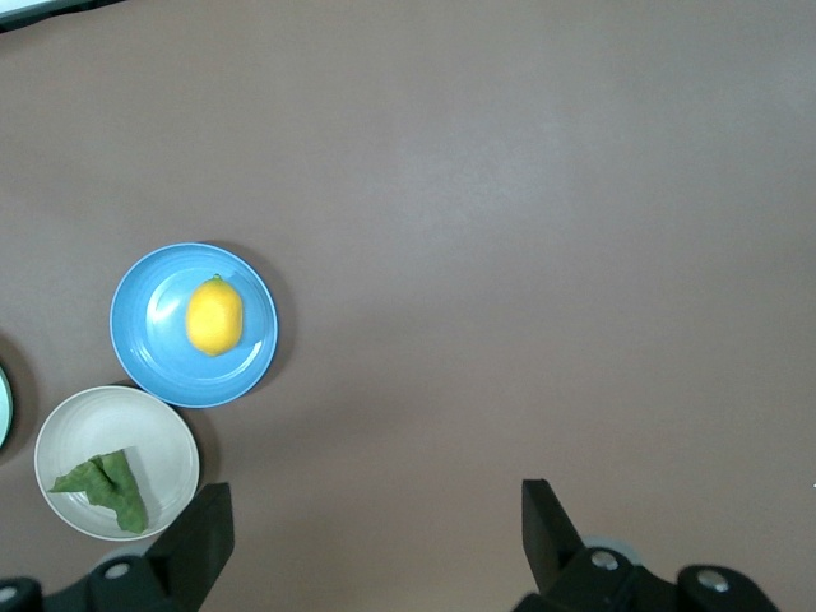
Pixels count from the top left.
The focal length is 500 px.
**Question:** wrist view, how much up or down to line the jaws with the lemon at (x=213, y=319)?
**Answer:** Up: 3 millimeters

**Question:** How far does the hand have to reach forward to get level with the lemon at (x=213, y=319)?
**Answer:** ~386 millimeters

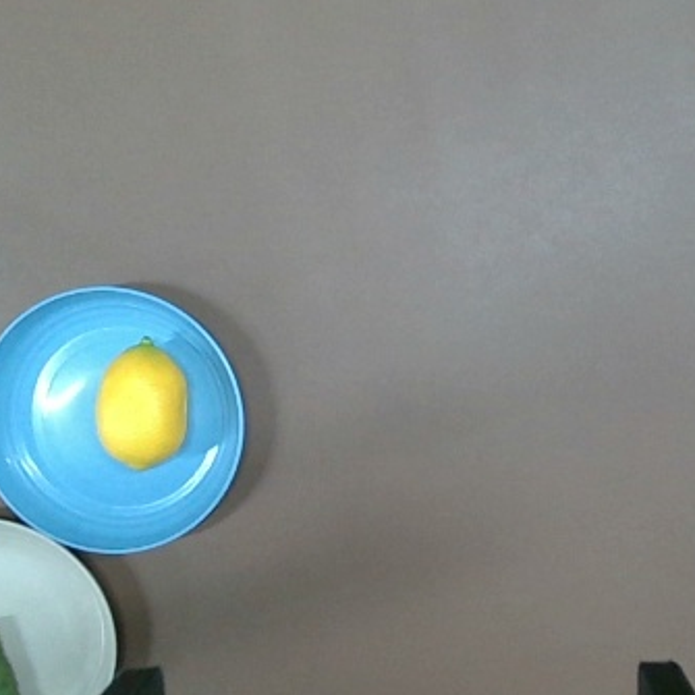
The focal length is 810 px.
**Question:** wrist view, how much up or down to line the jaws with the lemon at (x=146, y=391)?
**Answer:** Up: 9 millimeters

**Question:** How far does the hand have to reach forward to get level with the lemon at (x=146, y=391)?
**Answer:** ~392 millimeters

